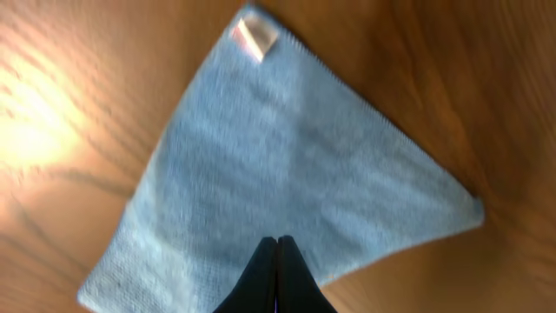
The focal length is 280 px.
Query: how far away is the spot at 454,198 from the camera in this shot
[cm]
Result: 25.4
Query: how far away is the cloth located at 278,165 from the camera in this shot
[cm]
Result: 19.9
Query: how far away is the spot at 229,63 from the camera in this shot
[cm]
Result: 16.8
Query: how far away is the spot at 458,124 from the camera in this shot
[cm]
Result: 22.5
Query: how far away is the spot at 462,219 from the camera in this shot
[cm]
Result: 26.7
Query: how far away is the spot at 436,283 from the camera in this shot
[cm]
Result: 29.2
